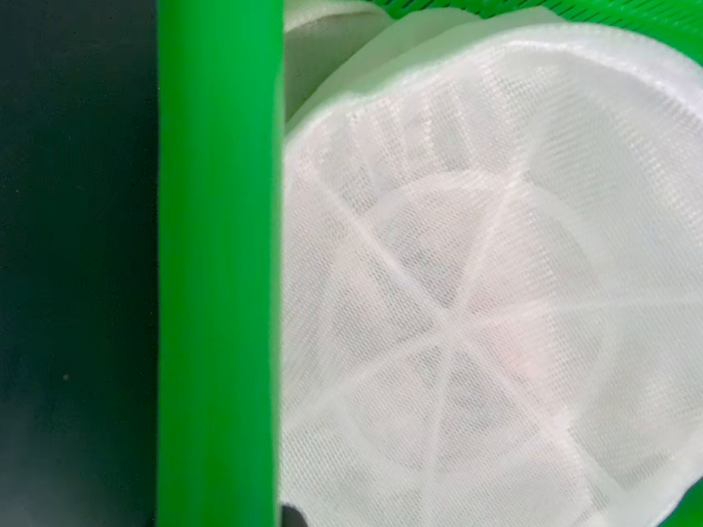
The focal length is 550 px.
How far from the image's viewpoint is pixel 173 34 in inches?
2.43

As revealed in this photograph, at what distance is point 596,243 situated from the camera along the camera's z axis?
165 millimetres

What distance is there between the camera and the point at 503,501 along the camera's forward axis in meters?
0.17

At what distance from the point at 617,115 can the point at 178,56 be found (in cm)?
12.6

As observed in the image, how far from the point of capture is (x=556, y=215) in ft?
0.52

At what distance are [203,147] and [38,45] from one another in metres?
0.11

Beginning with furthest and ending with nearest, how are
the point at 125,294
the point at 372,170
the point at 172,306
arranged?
the point at 125,294 > the point at 372,170 > the point at 172,306

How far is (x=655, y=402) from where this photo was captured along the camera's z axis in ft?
0.57

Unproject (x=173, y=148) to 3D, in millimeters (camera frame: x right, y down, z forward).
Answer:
(-21, -13, 62)

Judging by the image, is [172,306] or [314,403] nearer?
[172,306]

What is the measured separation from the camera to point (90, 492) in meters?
0.15

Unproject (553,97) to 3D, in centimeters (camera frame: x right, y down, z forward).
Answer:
(4.7, -3.8, 14.7)

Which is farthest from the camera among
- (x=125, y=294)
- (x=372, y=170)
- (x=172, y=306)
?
(x=125, y=294)

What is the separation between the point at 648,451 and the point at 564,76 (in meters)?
0.10

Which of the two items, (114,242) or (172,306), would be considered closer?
(172,306)

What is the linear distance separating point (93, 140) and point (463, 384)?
12.1cm

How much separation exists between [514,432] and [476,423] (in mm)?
13

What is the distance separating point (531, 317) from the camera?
6.35 inches

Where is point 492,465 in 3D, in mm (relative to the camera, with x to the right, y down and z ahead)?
(35, 50, 164)

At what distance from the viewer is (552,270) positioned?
0.16 meters

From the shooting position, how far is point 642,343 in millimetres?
173

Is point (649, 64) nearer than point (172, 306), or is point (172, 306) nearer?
point (172, 306)

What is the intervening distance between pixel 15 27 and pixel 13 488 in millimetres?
120
